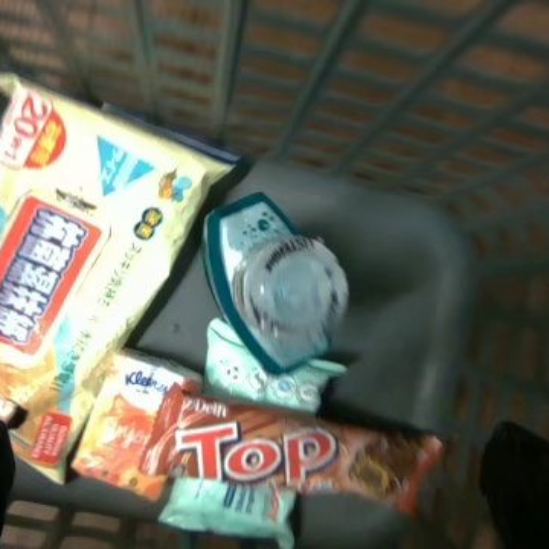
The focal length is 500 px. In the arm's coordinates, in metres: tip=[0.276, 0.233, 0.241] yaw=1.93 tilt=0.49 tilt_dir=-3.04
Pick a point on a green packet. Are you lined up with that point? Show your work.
Green packet: at (229, 510)
Where the gripper would land: (197, 334)
Error right in the picture ~ 0.018 m
Error up in the picture ~ -0.098 m
Picture right, in the arm's axes = (cos(yaw), sin(yaw)) = (cos(1.93), sin(1.93)) = (-0.352, 0.936)
Picture up, in the arm's axes = (-sin(yaw), cos(yaw)) = (-0.936, -0.352)
Move = error right * picture right + error up * picture up = 0.018 * (-0.352, 0.936) + (-0.098) * (-0.936, -0.352) = (0.085, 0.051) m
New position = tip + move = (0.276, 0.233) + (0.085, 0.051) = (0.361, 0.284) m
Length of the move = sqrt(0.085**2 + 0.051**2) = 0.099 m
Lined up (within 0.02 m)? 0.099 >= 0.02, so no
